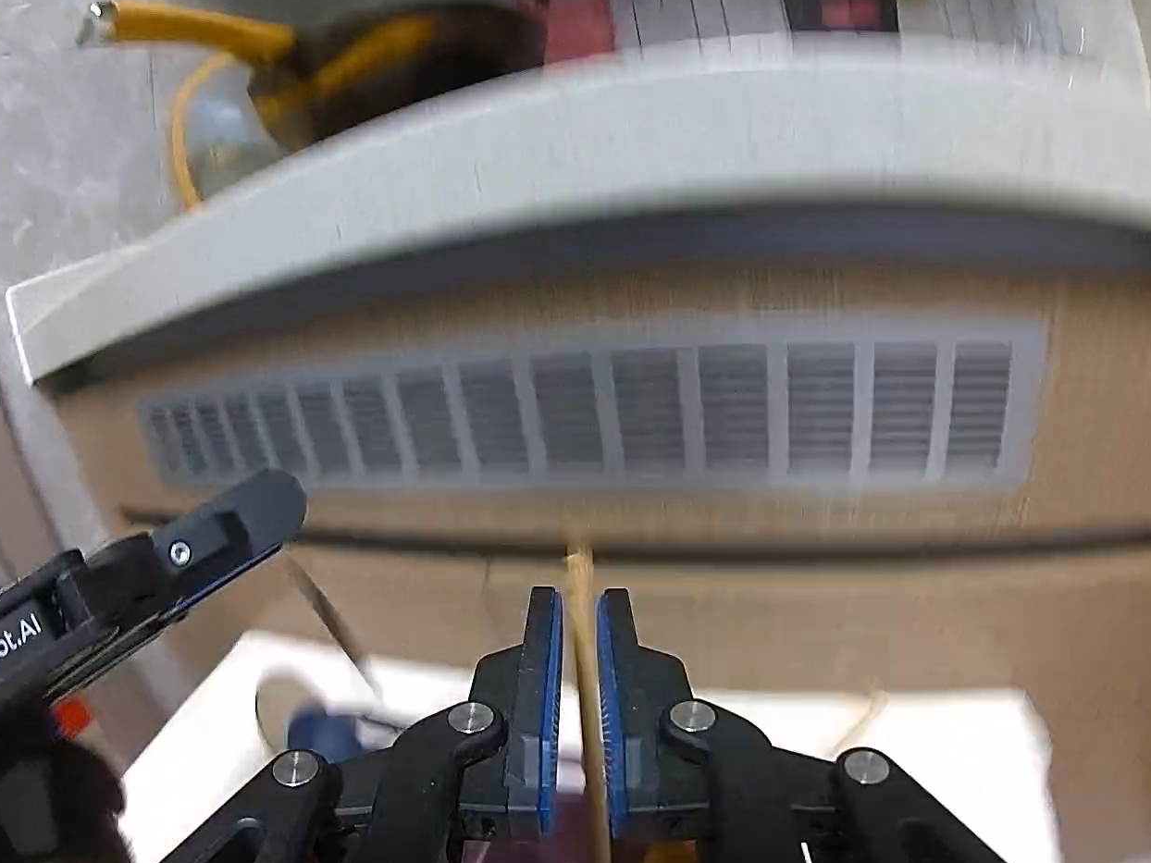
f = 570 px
### The grey vent grille seen at 766,401 — how wide is it in reality in millimeters? Leave out the unit.
77

